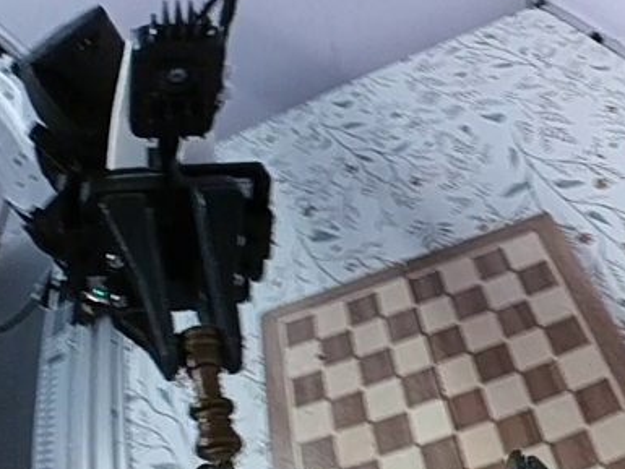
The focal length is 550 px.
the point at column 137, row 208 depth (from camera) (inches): 8.4
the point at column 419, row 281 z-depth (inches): 18.6
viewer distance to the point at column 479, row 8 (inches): 32.8
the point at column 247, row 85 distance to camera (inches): 32.9
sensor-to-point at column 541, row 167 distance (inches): 21.4
